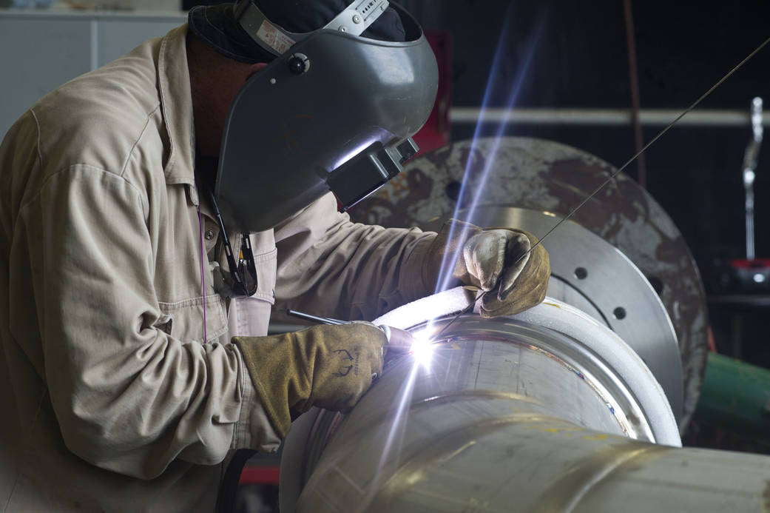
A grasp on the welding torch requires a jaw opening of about 3 centimeters.
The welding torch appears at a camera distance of 137 centimeters.
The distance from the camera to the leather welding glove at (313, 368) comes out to 131 centimeters.
